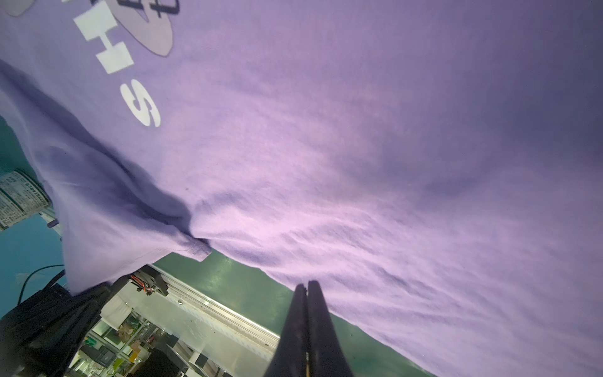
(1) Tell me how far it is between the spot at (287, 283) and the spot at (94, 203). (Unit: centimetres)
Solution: 16.3cm or so.
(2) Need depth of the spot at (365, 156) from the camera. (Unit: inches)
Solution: Looks like 3.6in.
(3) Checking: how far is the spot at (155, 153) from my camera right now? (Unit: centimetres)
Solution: The spot at (155, 153) sits about 14.5cm away.
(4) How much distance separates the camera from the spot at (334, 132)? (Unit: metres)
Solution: Maybe 0.090m.
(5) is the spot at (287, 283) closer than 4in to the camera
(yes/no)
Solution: no
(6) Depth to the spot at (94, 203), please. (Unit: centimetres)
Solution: Depth: 16.6cm.
